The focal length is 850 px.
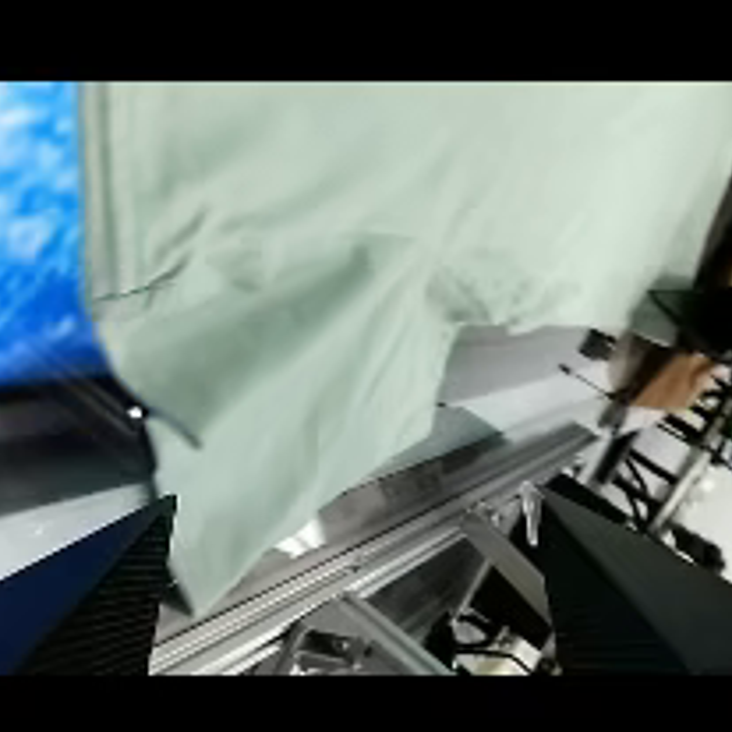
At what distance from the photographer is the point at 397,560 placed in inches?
19.27

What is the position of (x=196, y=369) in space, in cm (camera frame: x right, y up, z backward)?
(-5.0, -0.1, -25.2)

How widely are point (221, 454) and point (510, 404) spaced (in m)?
0.324

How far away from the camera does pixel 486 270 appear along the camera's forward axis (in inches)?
15.71

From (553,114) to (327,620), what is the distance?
253 millimetres

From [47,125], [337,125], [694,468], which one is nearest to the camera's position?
[47,125]

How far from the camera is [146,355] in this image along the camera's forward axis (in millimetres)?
235

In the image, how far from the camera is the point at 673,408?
96.4cm

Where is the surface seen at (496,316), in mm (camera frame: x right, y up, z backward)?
(67, 25, -439)

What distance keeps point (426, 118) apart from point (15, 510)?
0.179 metres

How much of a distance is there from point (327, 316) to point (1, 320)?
0.412ft

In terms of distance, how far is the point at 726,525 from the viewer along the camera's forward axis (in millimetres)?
3151

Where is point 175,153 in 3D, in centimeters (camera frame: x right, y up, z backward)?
(-4.6, 5.2, -20.8)

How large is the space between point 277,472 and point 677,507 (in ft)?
7.889

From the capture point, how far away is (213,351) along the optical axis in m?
0.257

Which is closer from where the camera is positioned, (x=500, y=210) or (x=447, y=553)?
(x=500, y=210)

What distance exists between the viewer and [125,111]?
18.9cm

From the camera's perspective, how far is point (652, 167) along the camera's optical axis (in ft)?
1.765

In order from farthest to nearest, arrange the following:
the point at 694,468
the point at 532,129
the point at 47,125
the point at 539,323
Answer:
the point at 694,468
the point at 539,323
the point at 532,129
the point at 47,125

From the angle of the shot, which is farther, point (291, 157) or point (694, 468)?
point (694, 468)

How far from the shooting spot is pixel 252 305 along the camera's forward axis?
265 mm

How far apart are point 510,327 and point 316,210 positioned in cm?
22.7
